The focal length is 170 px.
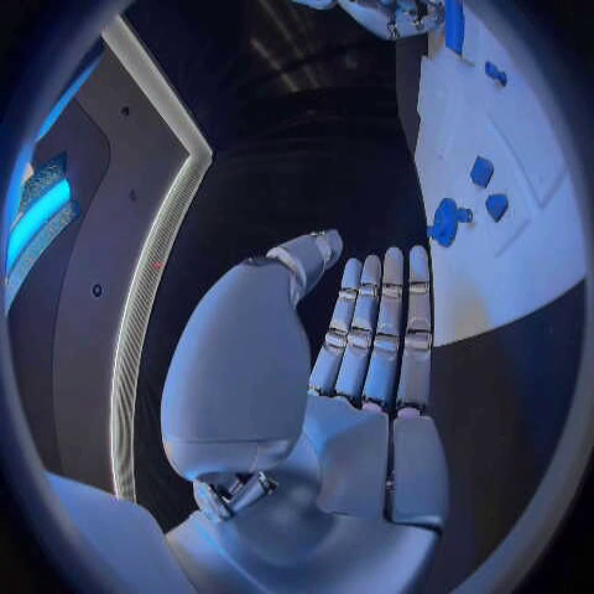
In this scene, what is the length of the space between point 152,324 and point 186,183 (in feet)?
3.441

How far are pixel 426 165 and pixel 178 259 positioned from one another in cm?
143.7

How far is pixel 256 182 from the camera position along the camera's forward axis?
0.978 metres

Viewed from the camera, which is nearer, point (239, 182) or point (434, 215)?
point (434, 215)

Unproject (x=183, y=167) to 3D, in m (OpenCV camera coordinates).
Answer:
(-1.085, -0.975, 1.179)

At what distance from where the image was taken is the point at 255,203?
92.1 cm

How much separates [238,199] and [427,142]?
1049 millimetres

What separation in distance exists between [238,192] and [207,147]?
3.040 ft

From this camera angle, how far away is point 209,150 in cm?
136.2

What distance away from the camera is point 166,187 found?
1.089 m

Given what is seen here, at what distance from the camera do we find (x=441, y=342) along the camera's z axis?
0.650 feet

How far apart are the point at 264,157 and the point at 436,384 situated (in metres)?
1.330

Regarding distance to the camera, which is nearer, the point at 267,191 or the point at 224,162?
the point at 267,191

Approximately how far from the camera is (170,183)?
1112 millimetres

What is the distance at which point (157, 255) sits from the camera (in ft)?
3.516

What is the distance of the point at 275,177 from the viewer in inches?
36.62

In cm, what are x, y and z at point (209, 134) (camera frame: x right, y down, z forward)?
(-91.4, -133.7, 126.6)

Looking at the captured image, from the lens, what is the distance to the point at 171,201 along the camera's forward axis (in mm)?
1129

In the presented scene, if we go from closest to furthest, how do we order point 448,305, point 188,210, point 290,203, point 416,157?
point 448,305 < point 416,157 < point 290,203 < point 188,210

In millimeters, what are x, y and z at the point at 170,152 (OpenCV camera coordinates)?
(-1194, -1070, 1057)

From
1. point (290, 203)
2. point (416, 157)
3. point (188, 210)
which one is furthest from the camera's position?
point (188, 210)

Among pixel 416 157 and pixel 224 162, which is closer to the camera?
pixel 416 157

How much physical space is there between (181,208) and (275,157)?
929 mm
